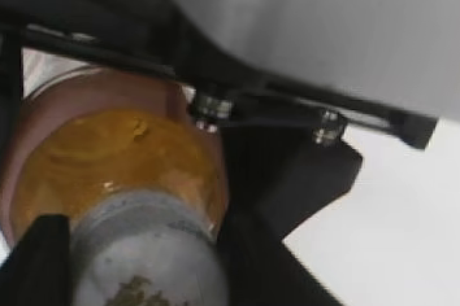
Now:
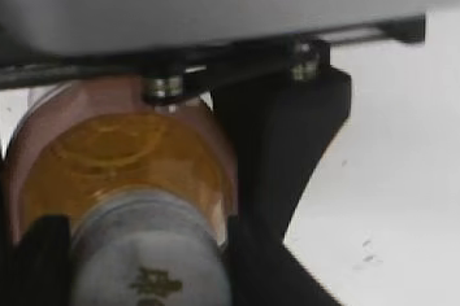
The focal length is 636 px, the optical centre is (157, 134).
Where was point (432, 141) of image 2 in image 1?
[353, 227]
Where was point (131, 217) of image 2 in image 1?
[166, 220]
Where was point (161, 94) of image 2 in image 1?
[211, 114]
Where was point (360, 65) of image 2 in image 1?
hidden
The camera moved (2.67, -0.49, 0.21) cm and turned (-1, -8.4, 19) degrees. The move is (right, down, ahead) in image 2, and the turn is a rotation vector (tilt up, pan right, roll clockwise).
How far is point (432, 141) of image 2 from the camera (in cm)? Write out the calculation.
In image 1: (353, 227)
Lens distortion: small
Corrected for the turn = (353, 227) rotated by (1, 8.4, -19) degrees = (478, 132)
Shift in x = 478 - 432 = 46 px
Pixels from centre = 478 - 157 = 321 px
Depth = (focal length * move right - pixels from centre * move ahead) / shift = (636 * 2.67 - 321 * 0.21) / 46 = (1698.12 - 67.41) / 46 = 1630.71 / 46 = 35.5 cm
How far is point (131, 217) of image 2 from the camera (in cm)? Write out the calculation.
In image 1: (166, 220)
Lens distortion: small
Corrected for the turn = (166, 220) rotated by (1, 8.4, -19) degrees = (285, 187)
Shift in x = 285 - 131 = 154 px
Pixels from centre = 285 - 157 = 128 px
Depth = (focal length * move right - pixels from centre * move ahead) / shift = (636 * 2.67 - 128 * 0.21) / 154 = (1698.12 - 26.88) / 154 = 1671.24 / 154 = 10.9 cm
